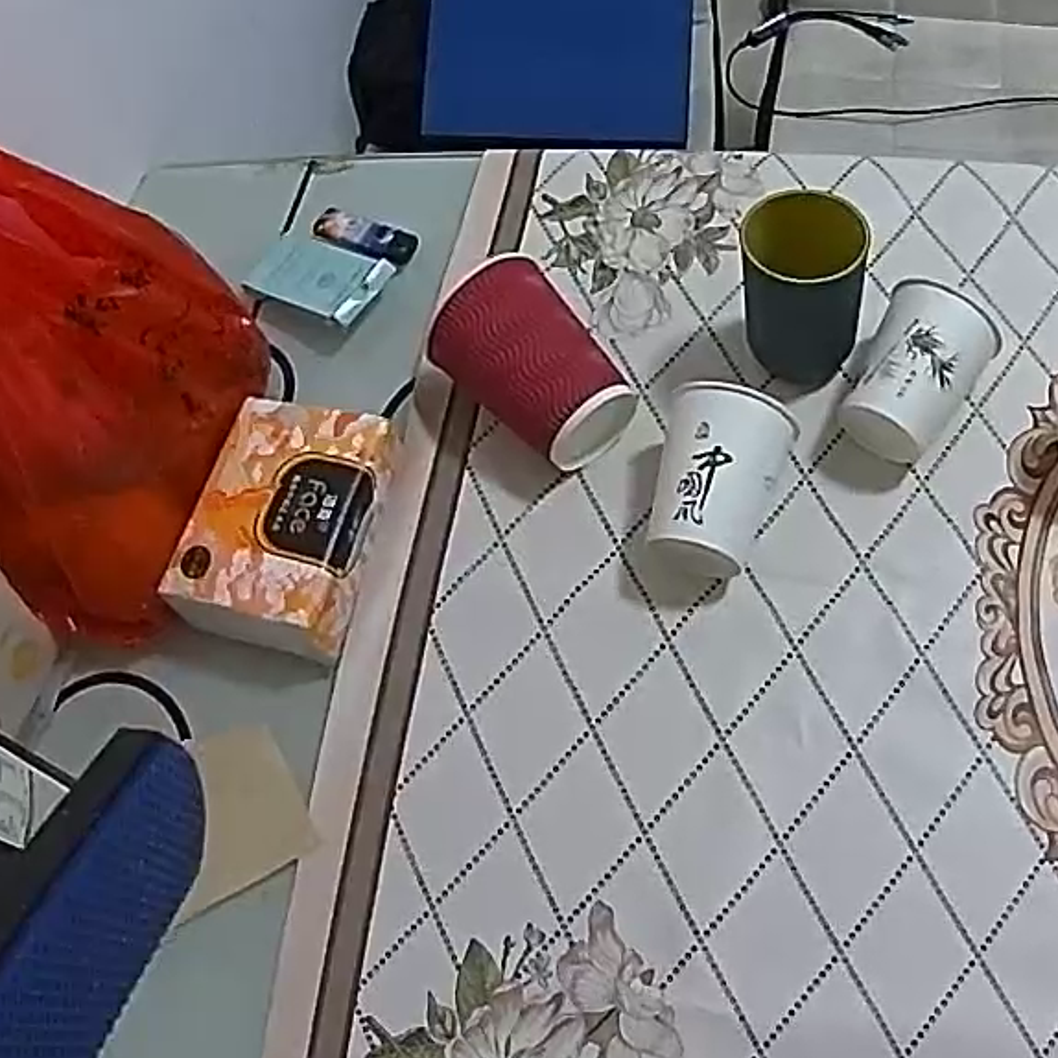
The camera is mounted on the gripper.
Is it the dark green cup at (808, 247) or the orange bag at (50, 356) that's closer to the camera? The orange bag
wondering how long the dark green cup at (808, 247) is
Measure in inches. 4.5 inches
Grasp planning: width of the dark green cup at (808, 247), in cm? 6.6 centimeters
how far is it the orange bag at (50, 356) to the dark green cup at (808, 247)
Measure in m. 0.434 meters
